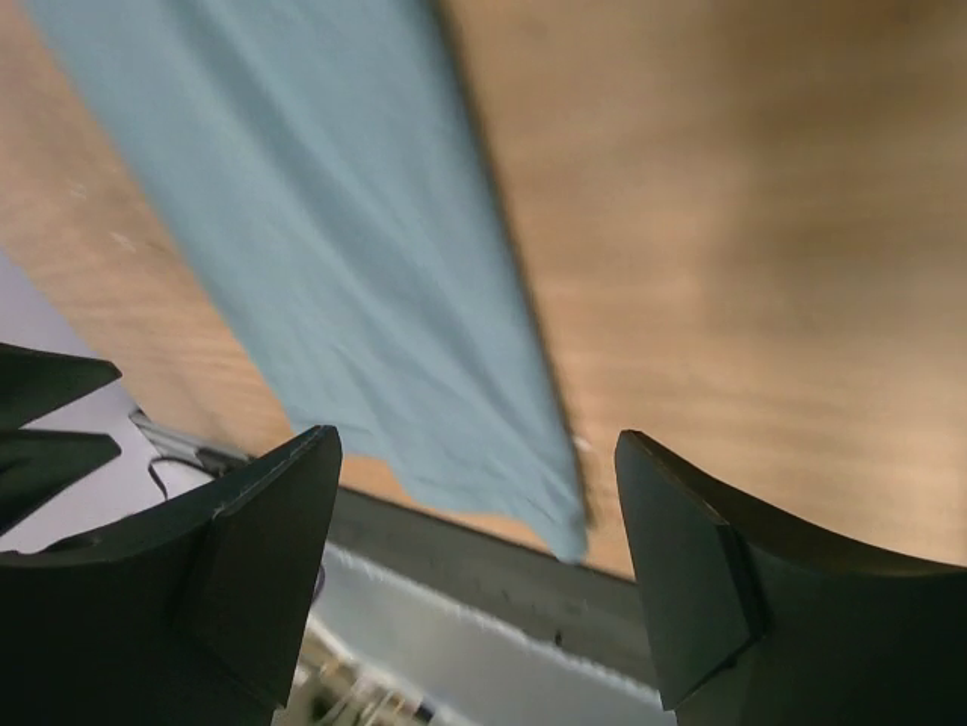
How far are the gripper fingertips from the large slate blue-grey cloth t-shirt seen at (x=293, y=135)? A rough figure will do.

about 0.16 meters

